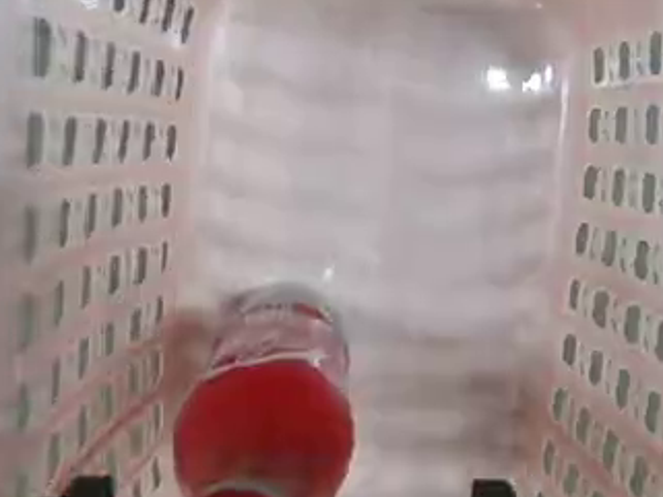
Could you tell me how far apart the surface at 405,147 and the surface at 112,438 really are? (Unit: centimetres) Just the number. 15.6
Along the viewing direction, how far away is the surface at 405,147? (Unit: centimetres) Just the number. 32.3
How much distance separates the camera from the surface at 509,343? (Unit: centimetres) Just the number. 33.5
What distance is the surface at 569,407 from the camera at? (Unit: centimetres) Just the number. 30.8
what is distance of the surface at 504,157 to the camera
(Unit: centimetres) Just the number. 32.3
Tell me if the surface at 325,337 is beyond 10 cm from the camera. Yes.
